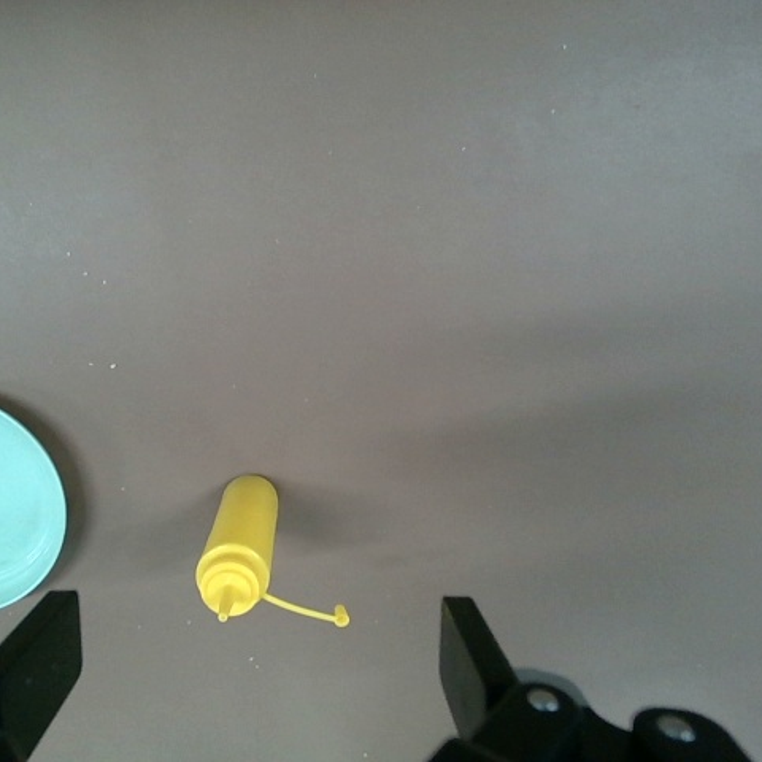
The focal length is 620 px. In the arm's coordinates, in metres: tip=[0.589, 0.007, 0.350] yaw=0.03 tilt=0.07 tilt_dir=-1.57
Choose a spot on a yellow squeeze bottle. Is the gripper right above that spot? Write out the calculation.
Yellow squeeze bottle: at (234, 567)
Spot straight below the gripper: (290, 379)
Error right in the image ≈ -0.034 m
Error up in the image ≈ -0.094 m
Image right, in the arm's axes = (cos(yaw), sin(yaw)) = (cos(0.03), sin(0.03)) = (1.000, 0.030)
Image up, in the arm's axes = (-sin(yaw), cos(yaw)) = (-0.030, 1.000)
Move = error right · image right + error up · image up = -0.034 · (1.000, 0.030) + (-0.094) · (-0.030, 1.000) = (-0.031, -0.095) m
New position = tip + move = (0.589, 0.007) + (-0.031, -0.095) = (0.558, -0.088) m
Length of the move = √((-0.031)² + (-0.095)²) = 0.100 m
Lined up (within 0.02 m)? 0.100 ≥ 0.02, so no
